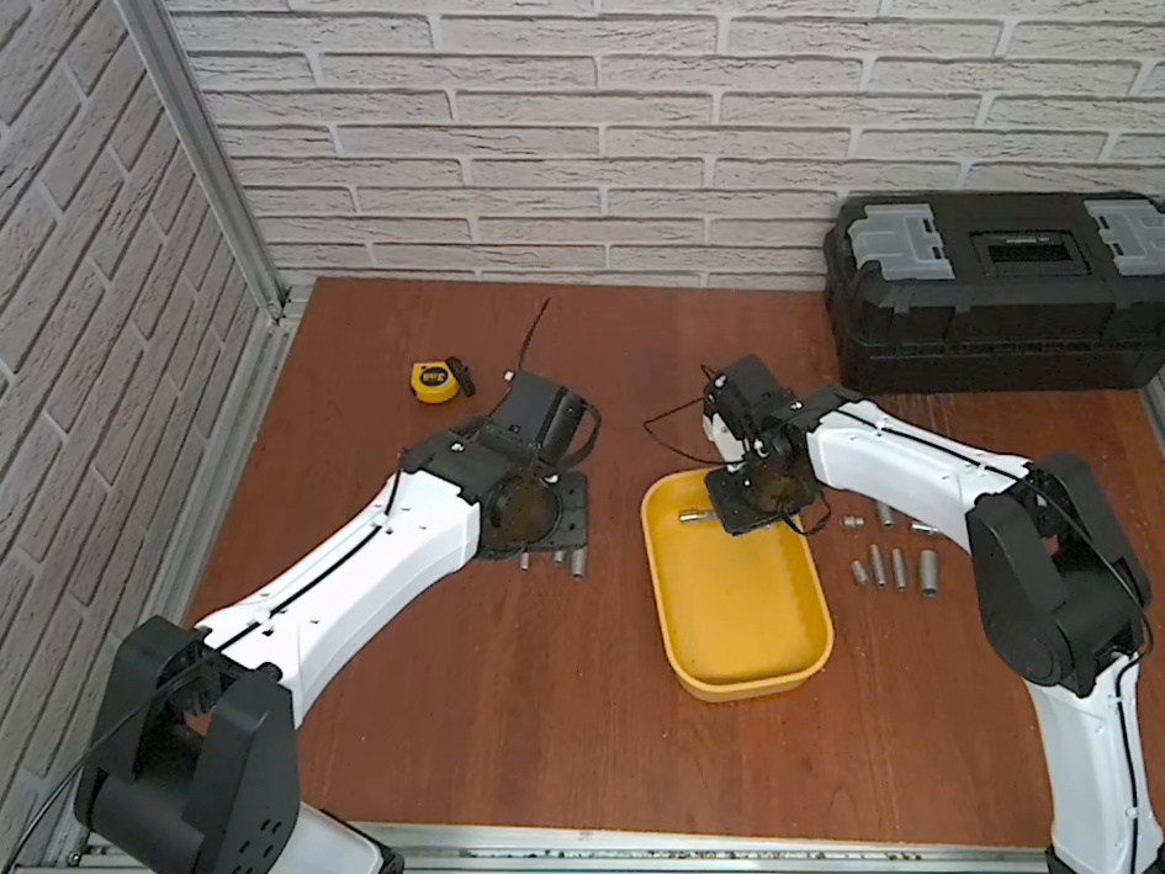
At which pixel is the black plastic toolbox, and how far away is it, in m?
(926, 291), 1.007 m
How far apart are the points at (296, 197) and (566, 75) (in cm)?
39.8
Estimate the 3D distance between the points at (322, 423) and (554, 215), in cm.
39.5
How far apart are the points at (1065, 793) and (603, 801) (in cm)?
40.1
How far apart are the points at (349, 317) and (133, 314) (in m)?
0.307
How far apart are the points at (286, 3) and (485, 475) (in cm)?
64.2
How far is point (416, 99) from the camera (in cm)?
104.3
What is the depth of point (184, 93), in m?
0.999
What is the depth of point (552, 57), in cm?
100.2
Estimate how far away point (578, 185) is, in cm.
113.7
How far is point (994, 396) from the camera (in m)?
1.127
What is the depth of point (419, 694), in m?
0.889
